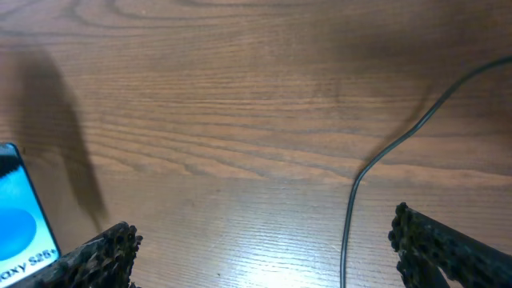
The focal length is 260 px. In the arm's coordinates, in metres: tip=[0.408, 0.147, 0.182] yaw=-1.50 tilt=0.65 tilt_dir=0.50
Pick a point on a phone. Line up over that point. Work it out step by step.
Phone: pixel (29, 247)
Spot straight below the gripper: (309, 202)
Gap right in the picture ≈ -0.293 m
Gap up in the picture ≈ -0.051 m
Picture right, in the arm's axes = (cos(yaw), sin(yaw)) = (cos(-1.50), sin(-1.50)) = (0.071, -0.997)
Picture up, in the arm's axes = (-sin(yaw), cos(yaw)) = (0.997, 0.071)
Move = gap right * picture right + gap up * picture up = -0.293 * (0.071, -0.997) + (-0.051) * (0.997, 0.071) = (-0.072, 0.288) m
New position = tip + move = (0.408, 0.147) + (-0.072, 0.288) = (0.336, 0.435) m
Distance to move = sqrt((-0.072)^2 + 0.288^2) = 0.297 m
Lined up before moving (within 0.02 m)? 0.297 >= 0.02, so no
